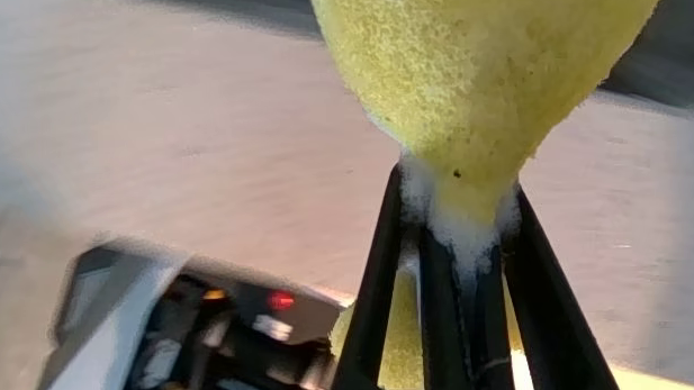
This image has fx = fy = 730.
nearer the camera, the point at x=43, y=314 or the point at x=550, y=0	The point at x=550, y=0.
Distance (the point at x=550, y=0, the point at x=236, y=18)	21.3 cm.
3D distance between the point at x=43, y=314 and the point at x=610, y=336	132.3 cm.
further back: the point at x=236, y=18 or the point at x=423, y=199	The point at x=236, y=18.
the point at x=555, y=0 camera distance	9.4 cm.
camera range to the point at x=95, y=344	108.1 cm.
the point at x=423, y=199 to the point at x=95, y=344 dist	107.0 cm.
